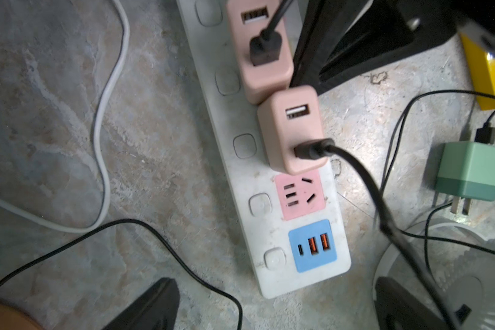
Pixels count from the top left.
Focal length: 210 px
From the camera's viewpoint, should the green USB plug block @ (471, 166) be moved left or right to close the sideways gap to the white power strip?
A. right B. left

B

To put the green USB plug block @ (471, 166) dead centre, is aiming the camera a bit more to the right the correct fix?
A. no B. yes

B

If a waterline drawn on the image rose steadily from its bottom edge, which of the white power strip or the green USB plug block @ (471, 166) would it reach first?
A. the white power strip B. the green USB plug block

A

